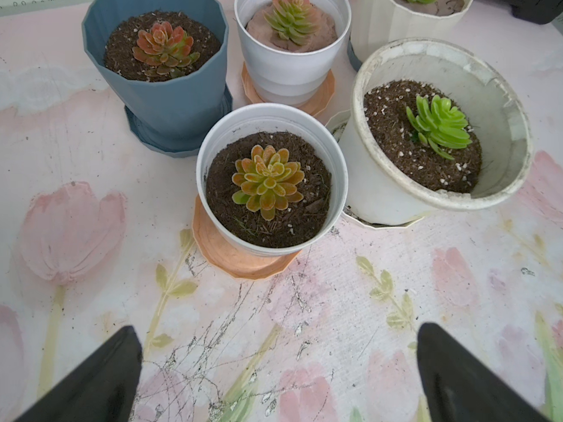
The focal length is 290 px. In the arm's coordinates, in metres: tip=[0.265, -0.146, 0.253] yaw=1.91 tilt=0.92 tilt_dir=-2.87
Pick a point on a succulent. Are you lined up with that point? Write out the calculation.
Succulent: at (268, 178)
Spot straight below the gripper: (260, 331)
Offset right in the image ≈ 0.001 m
Offset up in the image ≈ 0.110 m
Image right, in the arm's axes = (cos(yaw), sin(yaw)) = (cos(1.91), sin(1.91)) = (-0.333, 0.943)
Image up, in the arm's axes = (-sin(yaw), cos(yaw)) = (-0.943, -0.333)
Move = offset right · image right + offset up · image up = 0.001 · (-0.333, 0.943) + 0.110 · (-0.943, -0.333) = (-0.104, -0.036) m
New position = tip + move = (0.265, -0.146) + (-0.104, -0.036) = (0.161, -0.182) m
Length of the move = √((-0.104)² + (-0.036)²) = 0.110 m
Lined up (within 0.02 m)? 0.110 ≥ 0.02, so no
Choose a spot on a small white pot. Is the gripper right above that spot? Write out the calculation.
Small white pot: at (254, 118)
Spot straight below the gripper: (260, 331)
Offset right in the image ≈ -0.013 m
Offset up in the image ≈ 0.173 m
Image right, in the arm's axes = (cos(yaw), sin(yaw)) = (cos(1.91), sin(1.91)) = (-0.333, 0.943)
Image up, in the arm's axes = (-sin(yaw), cos(yaw)) = (-0.943, -0.333)
Move = offset right · image right + offset up · image up = -0.013 · (-0.333, 0.943) + 0.173 · (-0.943, -0.333) = (-0.159, -0.070) m
New position = tip + move = (0.265, -0.146) + (-0.159, -0.070) = (0.106, -0.216) m
Length of the move = √((-0.159)² + (-0.070)²) = 0.174 m
Lined up (within 0.02 m)? 0.174 ≥ 0.02, so no
